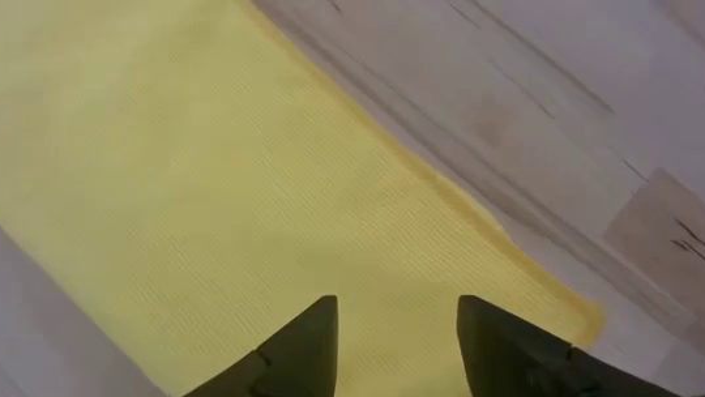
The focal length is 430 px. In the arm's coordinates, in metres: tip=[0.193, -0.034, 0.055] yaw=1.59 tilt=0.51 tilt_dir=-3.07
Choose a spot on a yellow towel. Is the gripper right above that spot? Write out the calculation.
Yellow towel: pixel (206, 193)
Spot straight below the gripper: (388, 306)
Gap right in the picture ~ -0.084 m
Gap up in the picture ~ 0.052 m
Picture right, in the arm's axes = (cos(yaw), sin(yaw)) = (cos(1.59), sin(1.59)) = (-0.019, 1.000)
Picture up, in the arm's axes = (-sin(yaw), cos(yaw)) = (-1.000, -0.019)
Move = gap right * picture right + gap up * picture up = -0.084 * (-0.019, 1.000) + 0.052 * (-1.000, -0.019) = (-0.050, -0.085) m
Goal = tip + move = (0.193, -0.034) + (-0.050, -0.085) = (0.143, -0.119) m
Length of the move = sqrt((-0.050)**2 + (-0.085)**2) = 0.099 m
Lined up (within 0.02 m)? 0.099 >= 0.02, so no
